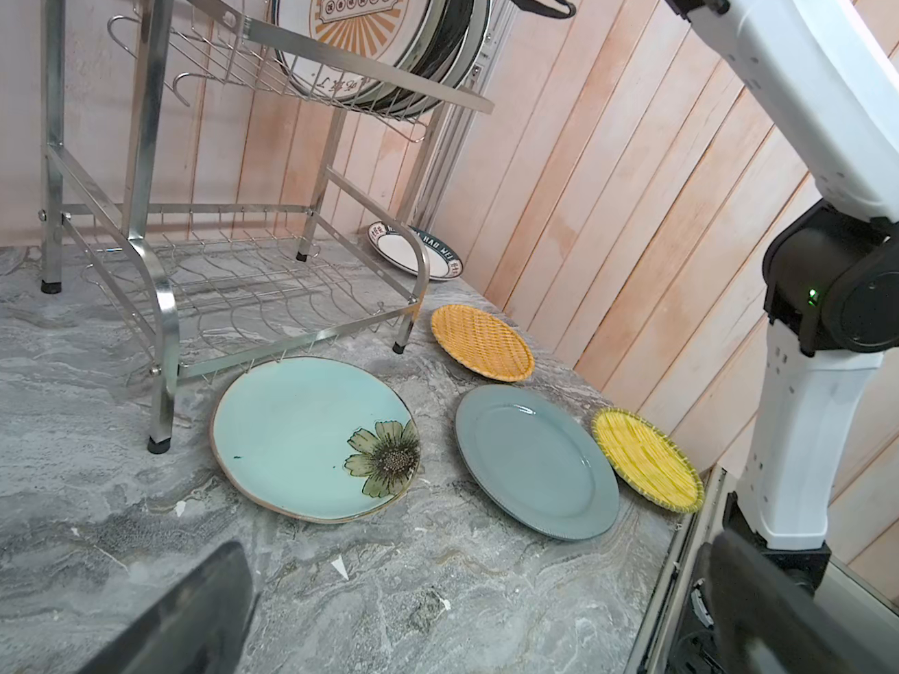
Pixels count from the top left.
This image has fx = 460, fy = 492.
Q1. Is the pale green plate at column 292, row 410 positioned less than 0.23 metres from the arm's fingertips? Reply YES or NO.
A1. NO

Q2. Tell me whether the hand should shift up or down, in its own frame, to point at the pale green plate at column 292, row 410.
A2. down

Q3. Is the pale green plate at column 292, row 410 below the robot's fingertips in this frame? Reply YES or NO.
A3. NO

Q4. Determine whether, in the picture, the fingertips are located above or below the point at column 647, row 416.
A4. below

